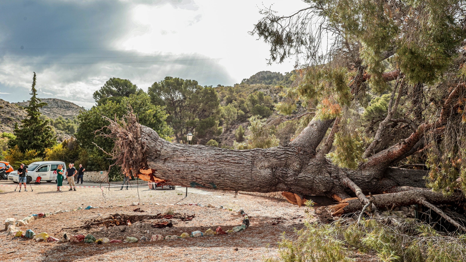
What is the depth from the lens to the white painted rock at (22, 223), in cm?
512.9
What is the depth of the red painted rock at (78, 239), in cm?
414.5
